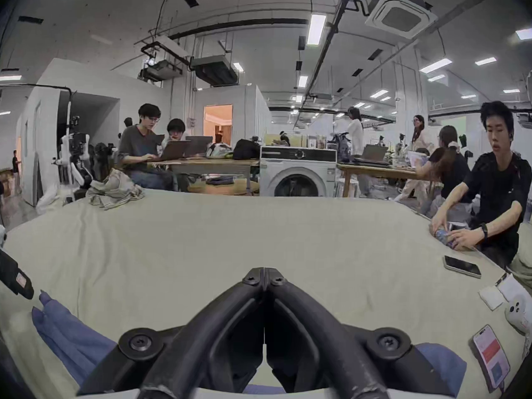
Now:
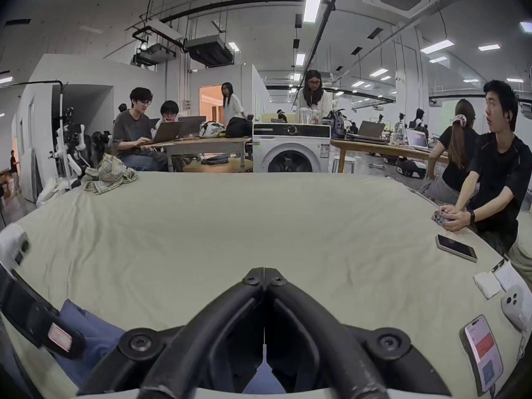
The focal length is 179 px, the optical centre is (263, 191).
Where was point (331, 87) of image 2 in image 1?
[332, 109]
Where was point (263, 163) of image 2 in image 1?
[269, 186]
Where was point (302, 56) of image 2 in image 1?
[305, 78]
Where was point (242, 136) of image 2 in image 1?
[250, 158]
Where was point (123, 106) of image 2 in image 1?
[128, 120]
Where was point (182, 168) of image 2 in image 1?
[187, 187]
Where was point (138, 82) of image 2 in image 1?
[144, 98]
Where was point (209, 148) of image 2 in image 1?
[215, 169]
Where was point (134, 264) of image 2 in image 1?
[152, 288]
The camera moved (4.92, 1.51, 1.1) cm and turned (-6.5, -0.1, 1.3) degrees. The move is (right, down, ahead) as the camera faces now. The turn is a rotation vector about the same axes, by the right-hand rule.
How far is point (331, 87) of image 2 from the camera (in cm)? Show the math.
Same point in image 1: (332, 109)
Lens distortion: too large to triangulate
Depth by eye ≈ 681.4 cm
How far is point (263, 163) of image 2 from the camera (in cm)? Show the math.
Same point in image 1: (269, 186)
Lens distortion: small
With the camera's turn undone = (269, 186) rotated by (6.5, 0.1, -1.3) degrees = (269, 165)
Shift in x = 269 − 263 = 6 px, too small to triangulate
Depth by eye ≈ 135.5 cm
